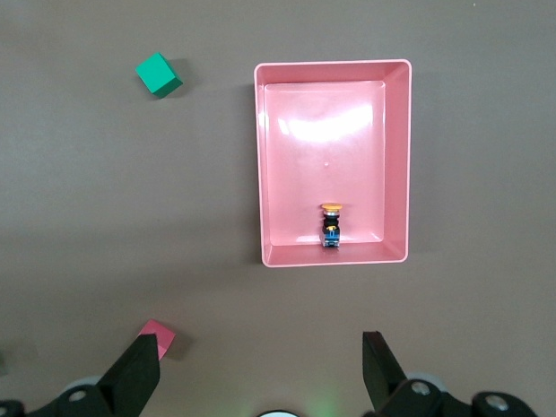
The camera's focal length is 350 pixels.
What depth would a depth sensor at the camera report for the spot at <6, 131>? Reply in plain English. Roughly 637 millimeters.
How far is the spot at <525, 136> located from the spot at <6, 131>? Reply in plain English. Around 954 millimeters, point to point.
The spot at <132, 401> is how far from the camera? Reply in plain English. Around 124 millimeters.
Determine whether the spot at <349, 362> is located at a distance greater than 1100 millimeters from the camera. True or false? false
Is the spot at <525, 136> nearer than 500 millimeters to the camera or not? True or false? false
How far off is the spot at <13, 234> from whoever took this picture? Reply in plain English. It's about 667 millimeters away.
distance the spot at <132, 401> and the spot at <379, 356>
Reply in plain English. That's roughly 91 millimeters.
